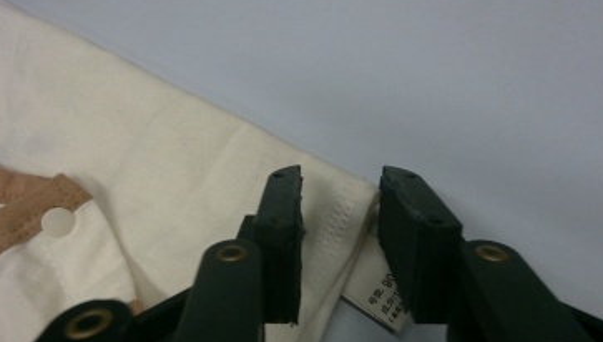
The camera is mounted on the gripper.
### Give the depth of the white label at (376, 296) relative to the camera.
Approximately 8.8 cm.

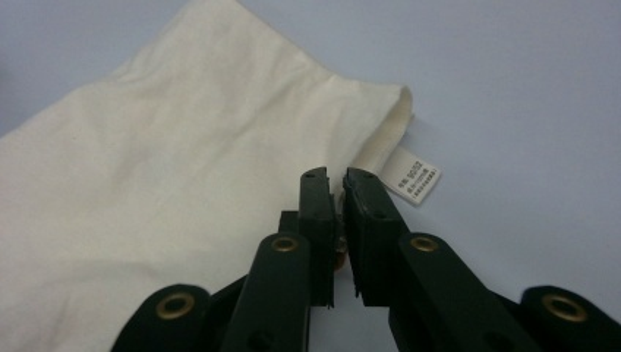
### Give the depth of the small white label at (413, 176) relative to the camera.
Approximately 13.3 cm.

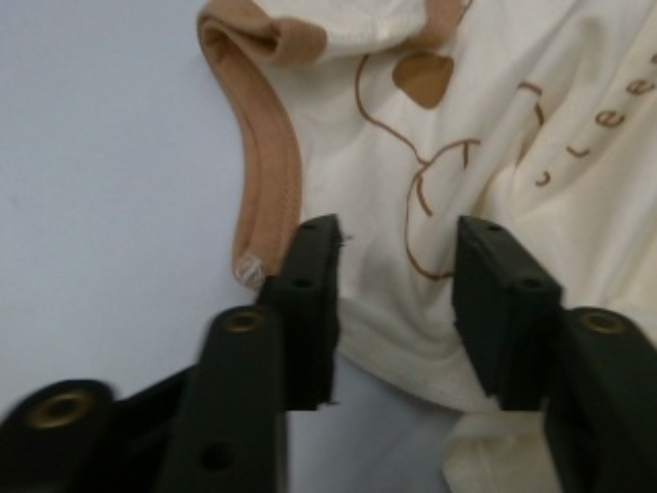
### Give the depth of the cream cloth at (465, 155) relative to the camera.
Approximately 11.2 cm.

